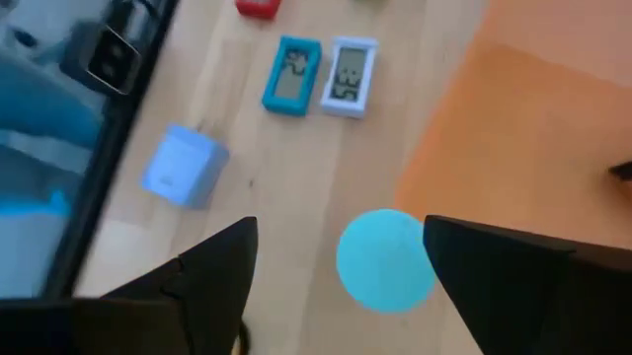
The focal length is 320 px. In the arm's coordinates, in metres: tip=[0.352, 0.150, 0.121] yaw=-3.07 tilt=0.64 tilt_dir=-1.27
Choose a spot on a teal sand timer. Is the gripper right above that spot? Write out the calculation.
Teal sand timer: at (384, 258)
Where the gripper would land: (350, 238)
Gap right in the image: about 0.015 m
Gap up in the image: about -0.009 m
Image right, in the arm's axes = (cos(yaw), sin(yaw)) = (cos(-3.07), sin(-3.07)) = (-0.997, -0.072)
Image up, in the arm's axes = (-sin(yaw), cos(yaw)) = (0.072, -0.997)
Move = gap right * image right + gap up * image up = 0.015 * (-0.997, -0.072) + (-0.009) * (0.072, -0.997) = (-0.016, 0.008) m
Goal = tip + move = (0.352, 0.150) + (-0.016, 0.008) = (0.336, 0.158) m
Length of the move = sqrt((-0.016)^2 + 0.008^2) = 0.018 m
Lined up (within 0.02 m)? 0.018 < 0.02, so yes
